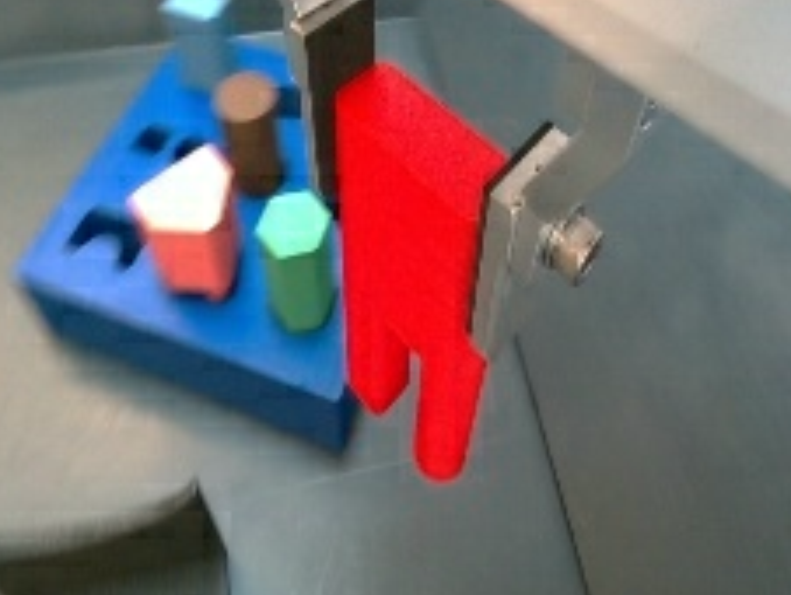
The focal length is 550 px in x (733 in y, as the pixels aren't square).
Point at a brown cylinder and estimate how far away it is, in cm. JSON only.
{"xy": [246, 103], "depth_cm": 35.5}
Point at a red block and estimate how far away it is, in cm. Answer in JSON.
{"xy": [414, 176], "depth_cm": 12.6}
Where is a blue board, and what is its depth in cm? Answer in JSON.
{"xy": [89, 274], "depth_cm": 35.3}
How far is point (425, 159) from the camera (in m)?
0.128
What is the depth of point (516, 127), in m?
0.438
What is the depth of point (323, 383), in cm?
32.3
